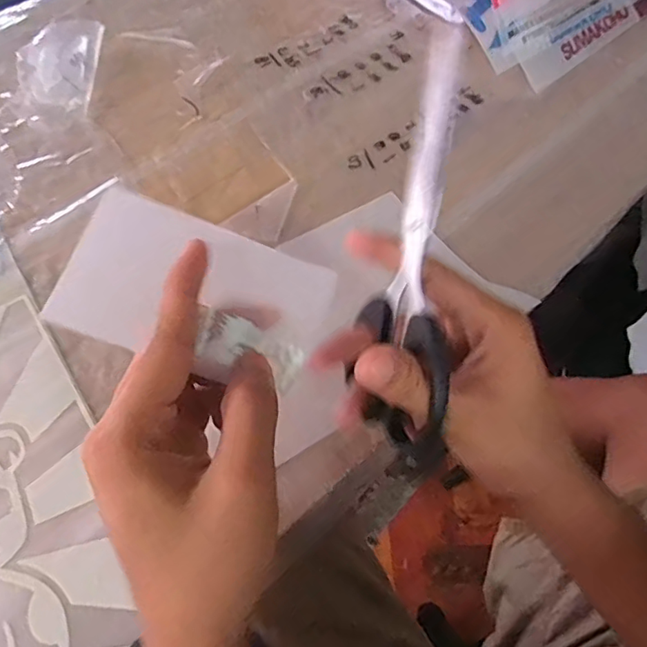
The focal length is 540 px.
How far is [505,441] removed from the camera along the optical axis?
0.770 feet

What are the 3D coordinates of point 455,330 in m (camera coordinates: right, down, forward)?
(0.063, 0.003, 0.256)

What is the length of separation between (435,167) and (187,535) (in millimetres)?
172

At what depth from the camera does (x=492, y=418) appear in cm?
23.5

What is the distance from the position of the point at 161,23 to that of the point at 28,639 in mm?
519

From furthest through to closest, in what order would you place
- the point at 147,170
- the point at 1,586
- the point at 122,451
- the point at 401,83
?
the point at 401,83 → the point at 147,170 → the point at 1,586 → the point at 122,451

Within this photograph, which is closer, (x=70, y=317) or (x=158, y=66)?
(x=70, y=317)

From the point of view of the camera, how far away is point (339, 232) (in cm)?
37.4

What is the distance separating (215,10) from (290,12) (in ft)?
0.248

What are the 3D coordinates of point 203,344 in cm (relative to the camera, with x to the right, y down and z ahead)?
(-5.0, 0.9, 22.5)

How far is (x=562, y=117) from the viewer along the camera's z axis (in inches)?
18.49

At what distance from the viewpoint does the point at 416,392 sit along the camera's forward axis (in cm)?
22.9

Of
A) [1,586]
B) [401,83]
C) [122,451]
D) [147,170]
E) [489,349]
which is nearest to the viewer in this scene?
[122,451]

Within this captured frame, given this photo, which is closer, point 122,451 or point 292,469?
point 122,451

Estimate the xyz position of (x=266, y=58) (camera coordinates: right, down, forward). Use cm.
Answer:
(-5.4, -24.9, 50.5)

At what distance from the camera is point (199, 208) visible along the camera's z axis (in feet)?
1.348

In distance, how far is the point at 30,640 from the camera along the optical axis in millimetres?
269

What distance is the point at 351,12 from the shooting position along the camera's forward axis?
0.545 m

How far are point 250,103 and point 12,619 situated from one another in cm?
40.9

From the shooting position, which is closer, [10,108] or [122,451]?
[122,451]

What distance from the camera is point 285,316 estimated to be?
233mm

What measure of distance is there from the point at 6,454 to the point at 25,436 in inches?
0.54

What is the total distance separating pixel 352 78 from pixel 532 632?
0.550 meters
